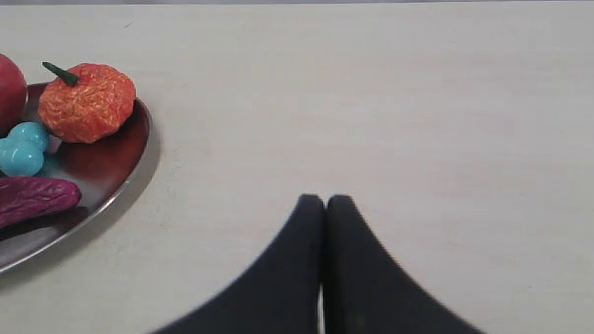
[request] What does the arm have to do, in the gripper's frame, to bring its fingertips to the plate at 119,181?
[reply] left: 15.2 cm, down: 11.5 cm, forward: 24.1 cm
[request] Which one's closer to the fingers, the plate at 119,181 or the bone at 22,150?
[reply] the plate
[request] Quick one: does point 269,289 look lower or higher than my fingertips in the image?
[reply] lower
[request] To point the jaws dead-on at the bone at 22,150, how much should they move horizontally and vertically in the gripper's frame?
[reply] left: 23.7 cm, down: 9.8 cm
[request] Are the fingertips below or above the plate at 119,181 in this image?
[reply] below
